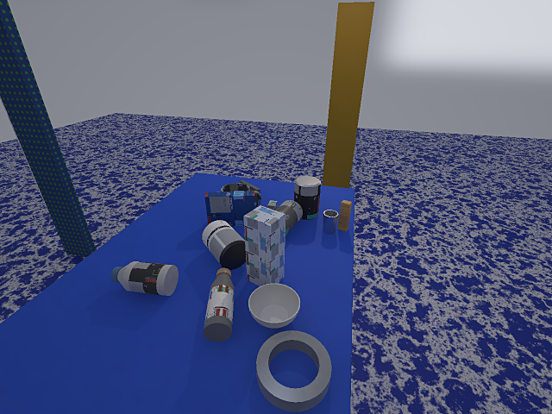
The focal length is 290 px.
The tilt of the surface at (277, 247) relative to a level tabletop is 90 deg.
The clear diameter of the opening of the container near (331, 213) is 3.4 cm.
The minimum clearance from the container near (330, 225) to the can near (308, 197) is 5.0 cm.
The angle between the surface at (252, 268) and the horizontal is 90 deg.
